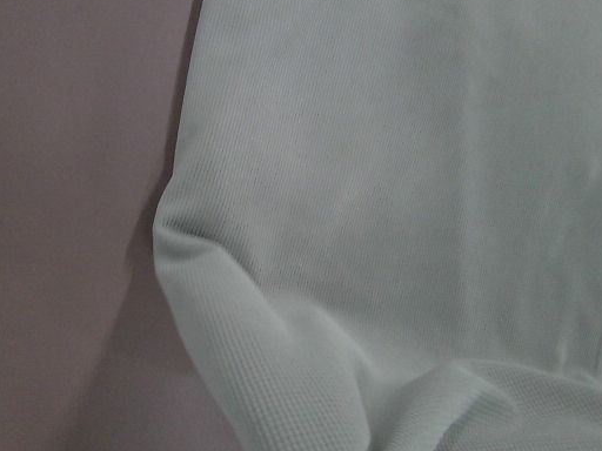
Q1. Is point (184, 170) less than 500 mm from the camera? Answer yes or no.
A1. yes

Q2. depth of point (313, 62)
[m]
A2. 0.284 m.

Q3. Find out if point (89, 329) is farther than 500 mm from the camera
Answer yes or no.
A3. no

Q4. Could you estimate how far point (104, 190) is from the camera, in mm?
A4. Maybe 248 mm.

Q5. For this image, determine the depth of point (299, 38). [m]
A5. Around 0.281 m.

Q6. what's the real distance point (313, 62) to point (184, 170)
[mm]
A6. It comes to 90 mm.

